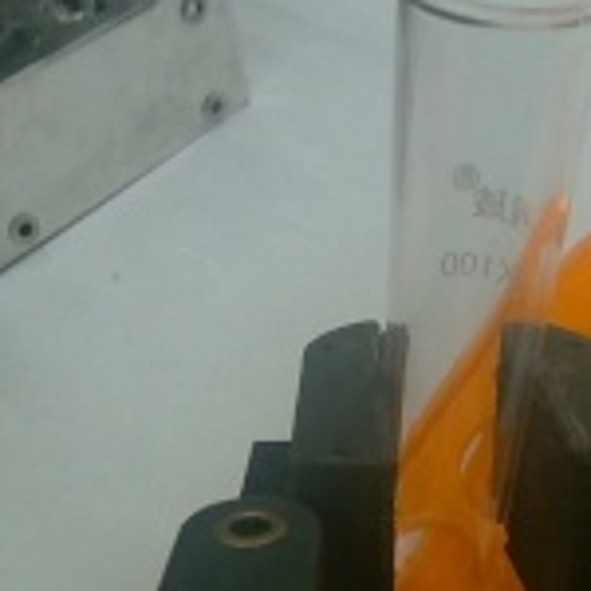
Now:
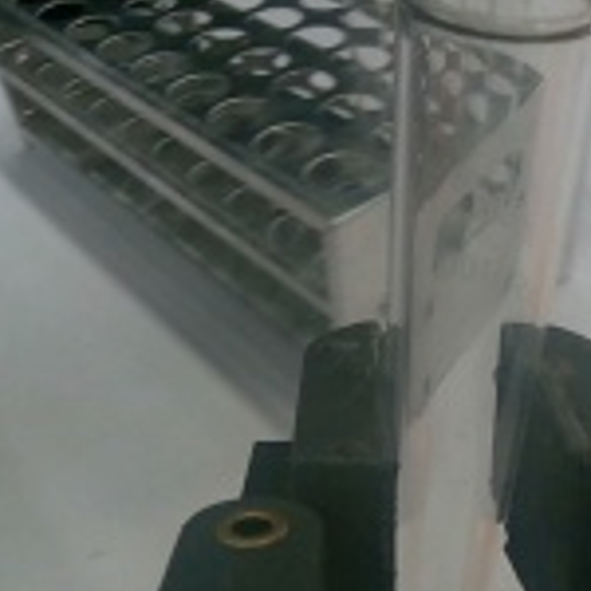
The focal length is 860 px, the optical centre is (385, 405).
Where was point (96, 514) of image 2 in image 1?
out of view
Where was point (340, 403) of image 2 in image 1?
on the gripper
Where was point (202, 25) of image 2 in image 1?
out of view
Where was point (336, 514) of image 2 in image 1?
on the gripper
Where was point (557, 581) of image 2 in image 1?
on the gripper
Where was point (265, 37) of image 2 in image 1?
out of view
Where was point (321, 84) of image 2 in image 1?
out of view
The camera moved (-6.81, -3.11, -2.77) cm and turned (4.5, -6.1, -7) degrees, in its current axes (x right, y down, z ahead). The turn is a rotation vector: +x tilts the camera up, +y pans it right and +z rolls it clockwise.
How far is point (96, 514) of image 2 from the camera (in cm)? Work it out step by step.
In image 1: out of view, so can't triangulate
Depth by eye: about 24.8 cm
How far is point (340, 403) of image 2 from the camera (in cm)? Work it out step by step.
In image 1: it moves with the camera, so can't triangulate
Depth by eye: about 8.5 cm
